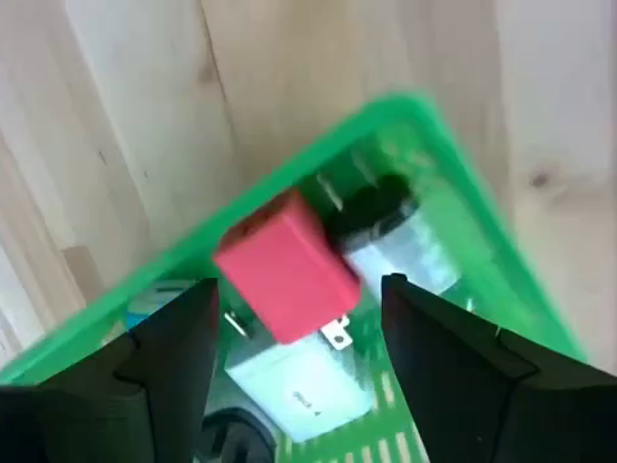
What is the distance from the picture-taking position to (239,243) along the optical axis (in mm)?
124

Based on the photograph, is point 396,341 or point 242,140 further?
point 242,140

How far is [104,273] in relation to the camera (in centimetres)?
17.2

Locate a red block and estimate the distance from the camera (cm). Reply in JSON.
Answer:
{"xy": [287, 283], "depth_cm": 12.9}

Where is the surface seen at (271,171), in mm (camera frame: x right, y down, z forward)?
(-14, -22, 152)

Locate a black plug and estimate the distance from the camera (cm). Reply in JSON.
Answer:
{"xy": [374, 207], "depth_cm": 13.5}

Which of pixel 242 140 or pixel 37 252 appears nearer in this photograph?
pixel 242 140

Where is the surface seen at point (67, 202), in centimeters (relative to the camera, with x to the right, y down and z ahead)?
(-9.8, -1.2, 16.1)

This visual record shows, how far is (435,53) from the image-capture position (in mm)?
136

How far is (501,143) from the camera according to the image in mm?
146

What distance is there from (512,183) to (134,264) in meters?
0.148

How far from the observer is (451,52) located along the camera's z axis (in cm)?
13.6

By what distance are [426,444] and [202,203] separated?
110 mm

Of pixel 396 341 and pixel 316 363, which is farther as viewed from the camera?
pixel 316 363

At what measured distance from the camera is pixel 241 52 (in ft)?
0.450

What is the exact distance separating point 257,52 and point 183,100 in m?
0.031

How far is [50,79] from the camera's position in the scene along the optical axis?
0.467ft

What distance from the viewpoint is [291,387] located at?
0.154m

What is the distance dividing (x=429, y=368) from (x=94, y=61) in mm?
143

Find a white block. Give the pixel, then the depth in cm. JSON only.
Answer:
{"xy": [304, 389], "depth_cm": 15.4}
